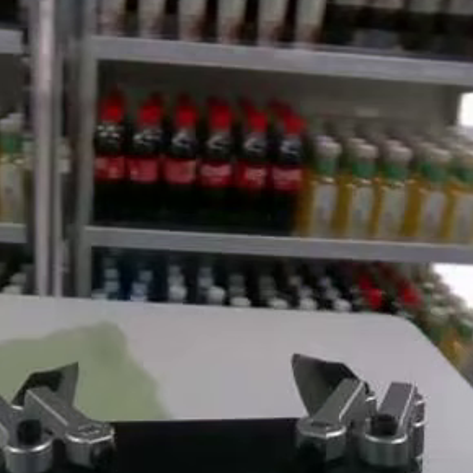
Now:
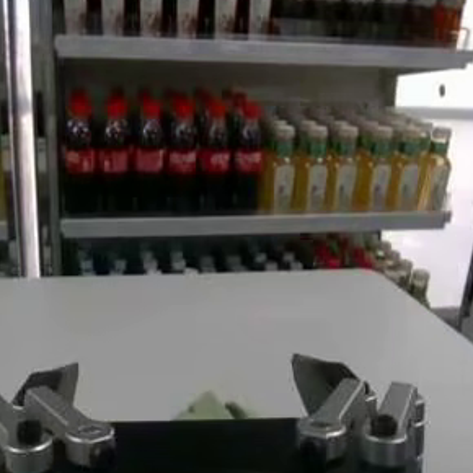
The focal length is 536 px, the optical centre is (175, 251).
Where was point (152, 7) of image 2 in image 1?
[193, 9]
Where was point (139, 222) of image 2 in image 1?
[165, 235]
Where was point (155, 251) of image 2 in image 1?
[183, 266]
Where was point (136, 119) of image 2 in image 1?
[168, 127]
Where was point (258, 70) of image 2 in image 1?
[309, 81]
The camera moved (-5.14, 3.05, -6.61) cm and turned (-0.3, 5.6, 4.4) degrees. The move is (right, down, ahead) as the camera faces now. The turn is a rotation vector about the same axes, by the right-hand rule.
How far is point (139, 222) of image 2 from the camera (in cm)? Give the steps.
Match in image 1: (165, 235)
Lens distortion: small
Without the rotation = (165, 235) rotated by (0.3, -5.6, -4.4) degrees = (111, 235)
Disparity in x = 111 - 139 = -28 px
Pixels from centre = 111 - 175 = -64 px
Depth = (focal length * move right - pixels from centre * move ahead) / disparity = (536 * (-5.14) - (-64) * (-6.61)) / (-28) = (-2755.04 - 423.04) / (-28) = -3178.08 / (-28) = 113.5 cm
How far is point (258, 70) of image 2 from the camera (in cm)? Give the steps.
Match in image 1: (309, 81)
Lens distortion: small
Without the rotation = (309, 81) rotated by (0.3, -5.6, -4.4) degrees = (242, 73)
Disparity in x = 242 - 258 = -16 px
Pixels from centre = 242 - 175 = 67 px
Depth = (focal length * move right - pixels from centre * move ahead) / disparity = (536 * (-5.14) - 67 * (-6.61)) / (-16) = (-2755.04 - (-442.87)) / (-16) = -2312.17 / (-16) = 144.5 cm
